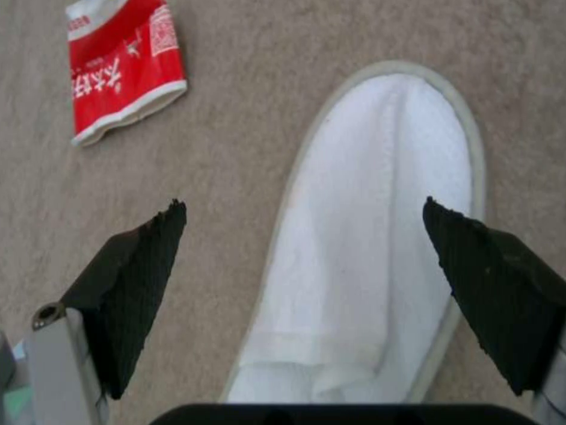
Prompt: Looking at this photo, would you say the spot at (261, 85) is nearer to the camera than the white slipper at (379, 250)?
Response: Nope

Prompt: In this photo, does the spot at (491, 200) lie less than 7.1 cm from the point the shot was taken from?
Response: Nope

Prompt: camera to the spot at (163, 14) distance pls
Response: 28.4 cm

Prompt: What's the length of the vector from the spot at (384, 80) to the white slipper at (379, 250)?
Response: 7.4 cm

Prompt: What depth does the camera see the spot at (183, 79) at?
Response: 27.6 cm

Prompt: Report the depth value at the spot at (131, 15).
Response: 28.6 cm

